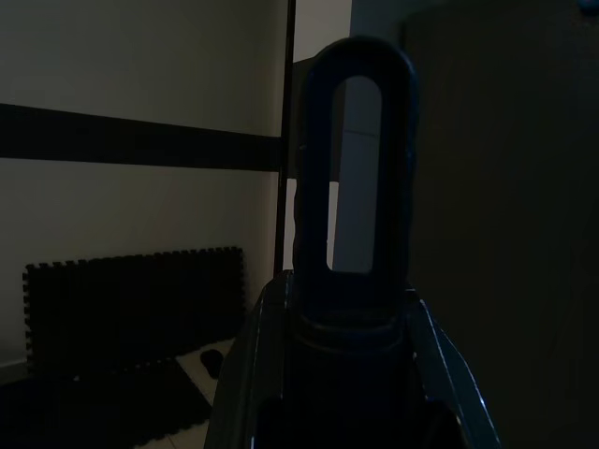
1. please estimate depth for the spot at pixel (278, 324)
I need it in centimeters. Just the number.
7.5
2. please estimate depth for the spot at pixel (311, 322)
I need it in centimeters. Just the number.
6.9
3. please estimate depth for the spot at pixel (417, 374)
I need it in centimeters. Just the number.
6.7
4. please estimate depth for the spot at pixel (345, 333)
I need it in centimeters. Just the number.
6.8
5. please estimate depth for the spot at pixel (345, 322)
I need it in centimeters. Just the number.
6.9
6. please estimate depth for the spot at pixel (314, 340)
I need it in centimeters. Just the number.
6.9
